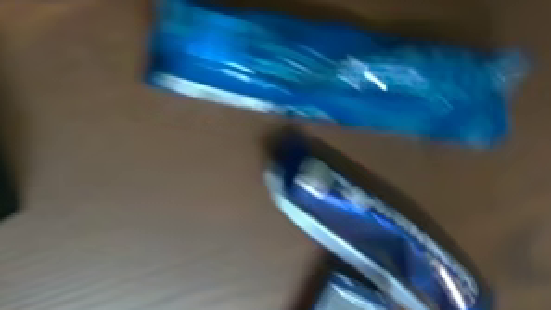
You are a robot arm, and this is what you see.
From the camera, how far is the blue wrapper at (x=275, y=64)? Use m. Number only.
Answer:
0.266
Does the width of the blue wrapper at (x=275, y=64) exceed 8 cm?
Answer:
no
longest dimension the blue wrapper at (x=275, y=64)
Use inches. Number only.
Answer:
6.8
